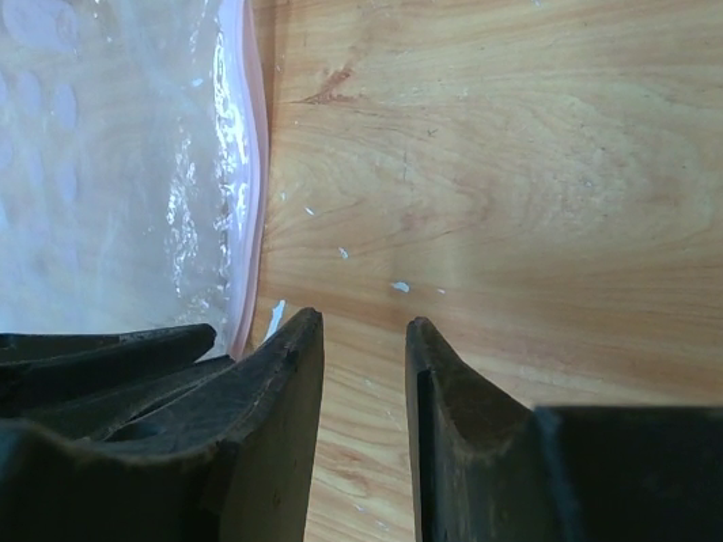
The bag seen at (x=45, y=136) is at a depth of 0.332 metres.
The nearer to the camera, of the surface at (x=144, y=379) and the surface at (x=650, y=163), is the surface at (x=650, y=163).
From the camera's viewpoint, the closer of the surface at (x=2, y=87) and the surface at (x=241, y=155) is the surface at (x=241, y=155).
As far as I can tell, the surface at (x=137, y=22) is 0.259 metres from the camera.
The distance from the bag seen at (x=45, y=136) to the surface at (x=137, y=22) is 0.113 metres.
